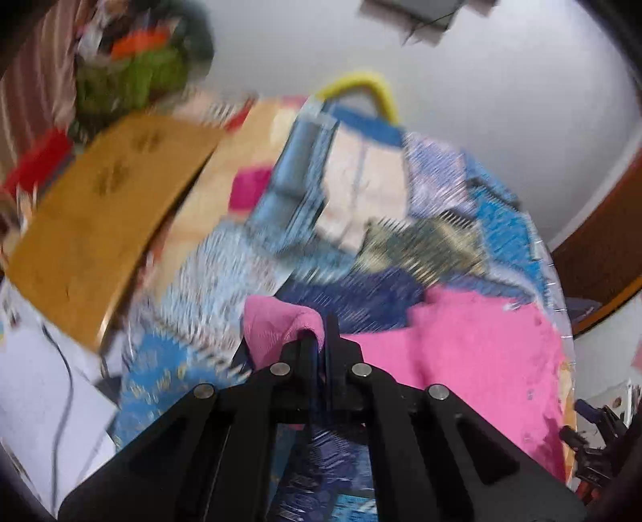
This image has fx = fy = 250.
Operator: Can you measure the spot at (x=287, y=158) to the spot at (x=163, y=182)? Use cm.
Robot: About 22 centimeters, straight-line.
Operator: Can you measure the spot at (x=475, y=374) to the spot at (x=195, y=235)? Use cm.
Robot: About 36 centimeters, straight-line.
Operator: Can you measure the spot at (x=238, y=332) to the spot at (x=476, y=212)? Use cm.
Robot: About 49 centimeters, straight-line.
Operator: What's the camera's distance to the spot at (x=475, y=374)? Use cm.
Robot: Its depth is about 20 centimeters.
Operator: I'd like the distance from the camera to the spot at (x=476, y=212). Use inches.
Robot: It's roughly 17 inches from the lens.
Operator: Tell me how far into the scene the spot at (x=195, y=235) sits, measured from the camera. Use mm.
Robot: Its depth is about 281 millimeters.
